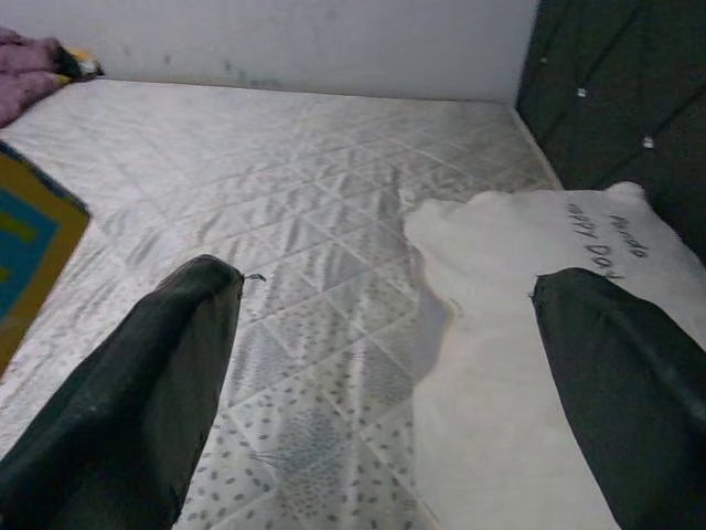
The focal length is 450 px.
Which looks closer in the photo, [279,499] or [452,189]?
[279,499]

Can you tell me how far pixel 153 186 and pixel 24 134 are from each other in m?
0.45

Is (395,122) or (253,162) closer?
(253,162)

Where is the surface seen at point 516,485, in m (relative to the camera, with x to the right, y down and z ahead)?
(0.112, 0.153, 0.305)

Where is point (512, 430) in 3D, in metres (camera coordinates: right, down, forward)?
(0.118, 0.125, 0.332)

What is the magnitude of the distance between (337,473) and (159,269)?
404mm

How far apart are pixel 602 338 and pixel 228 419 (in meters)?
0.47

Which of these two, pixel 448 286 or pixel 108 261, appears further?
pixel 108 261

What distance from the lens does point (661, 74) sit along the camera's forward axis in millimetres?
610

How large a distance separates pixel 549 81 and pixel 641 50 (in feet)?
1.18

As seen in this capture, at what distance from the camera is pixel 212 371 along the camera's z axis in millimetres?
85

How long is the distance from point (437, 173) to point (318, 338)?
0.51 m

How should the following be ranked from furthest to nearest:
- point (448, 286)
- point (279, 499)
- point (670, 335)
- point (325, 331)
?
1. point (325, 331)
2. point (448, 286)
3. point (279, 499)
4. point (670, 335)

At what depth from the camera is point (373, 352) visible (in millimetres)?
560

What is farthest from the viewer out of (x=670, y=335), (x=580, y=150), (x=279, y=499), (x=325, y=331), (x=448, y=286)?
(x=580, y=150)

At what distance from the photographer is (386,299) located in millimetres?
636

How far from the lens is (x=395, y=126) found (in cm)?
113.1

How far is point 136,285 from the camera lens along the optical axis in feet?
2.10

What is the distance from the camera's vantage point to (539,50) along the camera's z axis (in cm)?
108.9

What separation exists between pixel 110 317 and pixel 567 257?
0.56 metres

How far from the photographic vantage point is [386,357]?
0.56 metres

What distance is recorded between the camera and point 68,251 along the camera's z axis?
0.924 feet

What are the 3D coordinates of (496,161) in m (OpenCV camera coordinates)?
(0.317, -0.218, 0.987)
